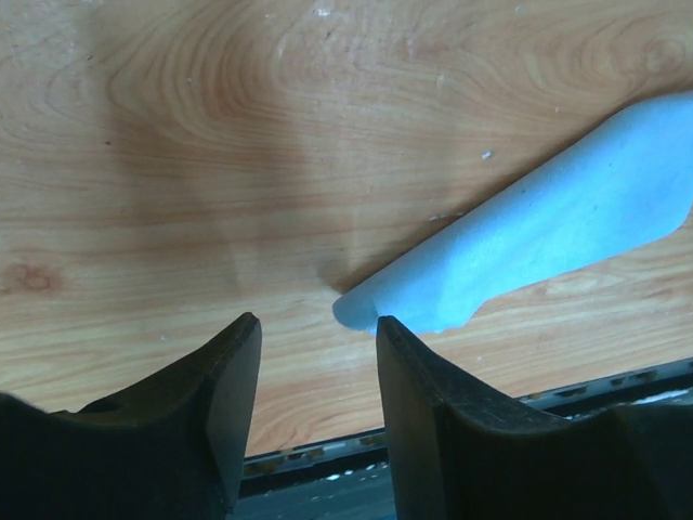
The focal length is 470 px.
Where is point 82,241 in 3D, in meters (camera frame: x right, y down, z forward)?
(-0.075, -0.005, 0.128)

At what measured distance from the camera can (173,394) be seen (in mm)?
80

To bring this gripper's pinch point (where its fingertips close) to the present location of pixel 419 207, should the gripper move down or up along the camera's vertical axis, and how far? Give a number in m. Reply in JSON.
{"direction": "up", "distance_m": 0.037}

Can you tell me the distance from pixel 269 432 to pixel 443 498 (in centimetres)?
15.2

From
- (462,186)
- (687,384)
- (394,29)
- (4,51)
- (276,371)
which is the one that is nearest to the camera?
(4,51)

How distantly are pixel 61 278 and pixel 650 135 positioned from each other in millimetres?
190

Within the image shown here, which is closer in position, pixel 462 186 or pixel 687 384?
pixel 462 186

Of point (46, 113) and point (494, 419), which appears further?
point (46, 113)

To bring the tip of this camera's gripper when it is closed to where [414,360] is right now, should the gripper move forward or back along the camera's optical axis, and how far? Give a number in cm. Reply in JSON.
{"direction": "back", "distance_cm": 4.5}

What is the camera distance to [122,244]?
5.23 inches

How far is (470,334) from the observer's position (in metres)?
0.20

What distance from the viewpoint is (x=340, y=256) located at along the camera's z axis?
0.519 feet

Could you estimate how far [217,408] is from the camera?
8.3cm

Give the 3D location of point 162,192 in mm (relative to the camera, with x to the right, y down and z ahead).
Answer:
(-51, -19, 127)

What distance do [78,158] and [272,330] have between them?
3.37 inches

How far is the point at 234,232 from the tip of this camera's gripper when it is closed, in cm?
3.9

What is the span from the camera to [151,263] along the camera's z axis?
13.9 centimetres

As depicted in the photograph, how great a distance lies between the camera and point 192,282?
0.15m

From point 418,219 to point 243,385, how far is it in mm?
82

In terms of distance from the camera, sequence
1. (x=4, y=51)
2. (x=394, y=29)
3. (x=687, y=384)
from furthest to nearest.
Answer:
(x=687, y=384) > (x=394, y=29) > (x=4, y=51)

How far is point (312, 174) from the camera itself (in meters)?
0.14

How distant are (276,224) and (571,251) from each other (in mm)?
116

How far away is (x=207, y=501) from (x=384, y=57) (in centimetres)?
11.0

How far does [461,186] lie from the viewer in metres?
0.16

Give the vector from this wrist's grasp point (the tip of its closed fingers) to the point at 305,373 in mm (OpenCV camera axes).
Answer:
(-8, 26, 40)

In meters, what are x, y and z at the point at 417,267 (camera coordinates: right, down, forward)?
(0.024, 0.002, 0.159)

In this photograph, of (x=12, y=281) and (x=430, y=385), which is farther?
(x=12, y=281)
